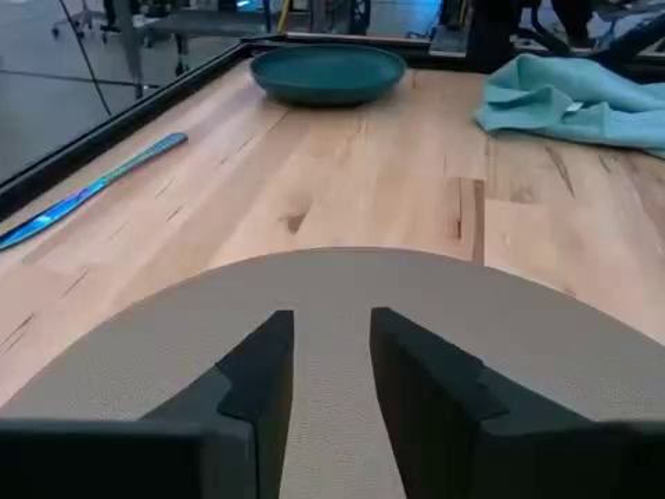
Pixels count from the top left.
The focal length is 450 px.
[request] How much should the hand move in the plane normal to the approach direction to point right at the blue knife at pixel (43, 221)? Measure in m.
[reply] 0.209 m to the left; 0.041 m down
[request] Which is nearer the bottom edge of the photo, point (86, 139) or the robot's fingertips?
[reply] the robot's fingertips
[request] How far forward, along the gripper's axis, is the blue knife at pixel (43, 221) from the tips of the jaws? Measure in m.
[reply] about 0.245 m
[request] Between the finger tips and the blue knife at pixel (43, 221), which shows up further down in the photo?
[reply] the finger tips
